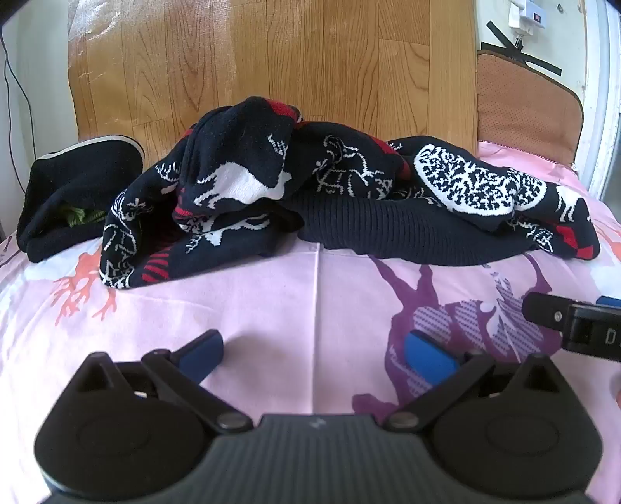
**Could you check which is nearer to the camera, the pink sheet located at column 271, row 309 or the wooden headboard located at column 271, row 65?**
The pink sheet

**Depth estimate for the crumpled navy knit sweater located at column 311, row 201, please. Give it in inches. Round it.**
8 inches

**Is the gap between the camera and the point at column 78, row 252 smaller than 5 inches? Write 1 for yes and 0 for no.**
0

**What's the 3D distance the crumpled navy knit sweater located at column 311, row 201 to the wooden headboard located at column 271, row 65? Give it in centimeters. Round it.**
32 centimeters

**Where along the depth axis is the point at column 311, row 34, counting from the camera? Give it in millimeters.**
334 millimeters

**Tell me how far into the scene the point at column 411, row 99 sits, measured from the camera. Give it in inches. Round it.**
16 inches

